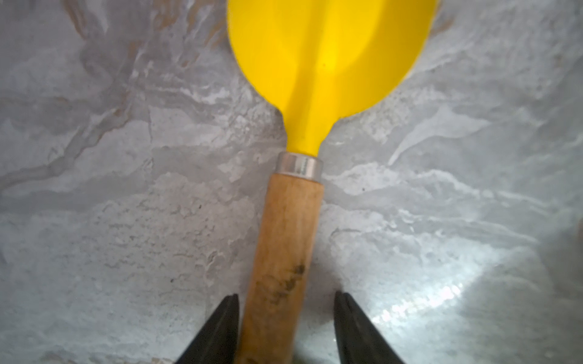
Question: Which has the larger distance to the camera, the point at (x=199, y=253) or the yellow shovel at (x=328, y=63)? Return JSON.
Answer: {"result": "point at (x=199, y=253)"}

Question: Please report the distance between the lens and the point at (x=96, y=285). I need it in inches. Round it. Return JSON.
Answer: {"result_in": 4}

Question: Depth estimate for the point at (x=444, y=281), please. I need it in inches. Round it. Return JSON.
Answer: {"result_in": 3}

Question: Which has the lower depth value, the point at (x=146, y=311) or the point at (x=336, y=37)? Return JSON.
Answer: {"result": "point at (x=336, y=37)"}

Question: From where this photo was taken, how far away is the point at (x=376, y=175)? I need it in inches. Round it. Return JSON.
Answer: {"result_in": 3}

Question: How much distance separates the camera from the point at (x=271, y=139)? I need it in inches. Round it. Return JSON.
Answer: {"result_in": 4}

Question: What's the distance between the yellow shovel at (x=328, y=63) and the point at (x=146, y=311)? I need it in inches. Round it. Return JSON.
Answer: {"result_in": 6}

